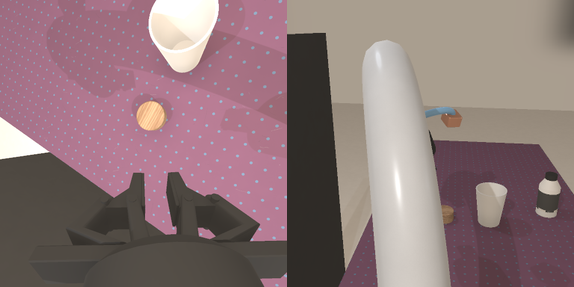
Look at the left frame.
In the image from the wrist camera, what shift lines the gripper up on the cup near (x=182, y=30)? Correction is 54 millimeters to the right and 117 millimeters up.
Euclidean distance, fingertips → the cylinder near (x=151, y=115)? About 160 millimeters from the cylinder near (x=151, y=115).
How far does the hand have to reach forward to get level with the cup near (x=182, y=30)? 199 millimeters.
